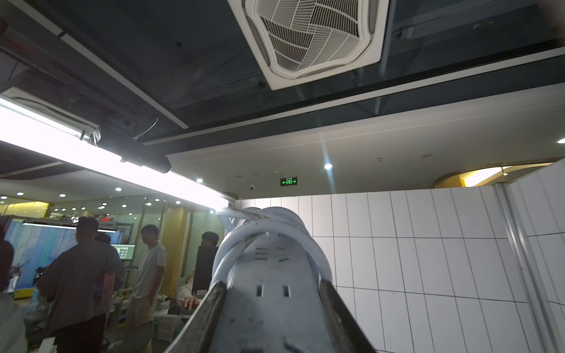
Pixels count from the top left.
Query: What's the z-distance of the surface at 250,86 from the camera (feet)?
Result: From where the picture was taken, the surface at 250,86 is about 7.6 ft away.
Query: Could you estimate how far the surface at 346,210 is from the camera (feet)?
Result: Measured from the camera, the surface at 346,210 is 2.6 ft away.
Query: Which object, the surface at 86,33 or the surface at 402,81, has more distance to the camera?
Result: Comparing how far the surface at 86,33 and the surface at 402,81 are from the camera, the farther is the surface at 86,33.
Query: What's the distance to the surface at 385,49 from the camera position (feet)?
Result: The camera sees the surface at 385,49 at a depth of 4.8 ft.
Query: If I'm looking through this camera, how far away is the surface at 478,197 (feet)?
Result: The depth of the surface at 478,197 is 2.2 ft.
Query: Tell me the distance from the viewpoint to the surface at 363,91. [feet]
Result: The photo places the surface at 363,91 at a depth of 5.6 ft.
